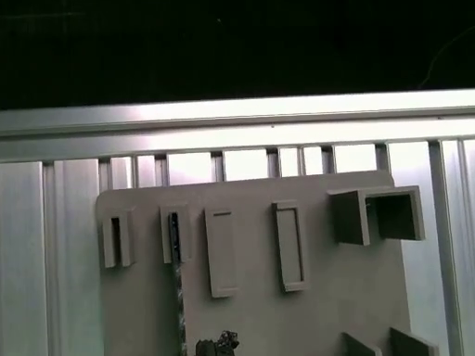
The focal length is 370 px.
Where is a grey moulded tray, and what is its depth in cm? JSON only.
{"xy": [291, 265], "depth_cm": 23.9}
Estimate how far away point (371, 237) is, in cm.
25.2
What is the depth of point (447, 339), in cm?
25.7
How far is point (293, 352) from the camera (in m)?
0.246
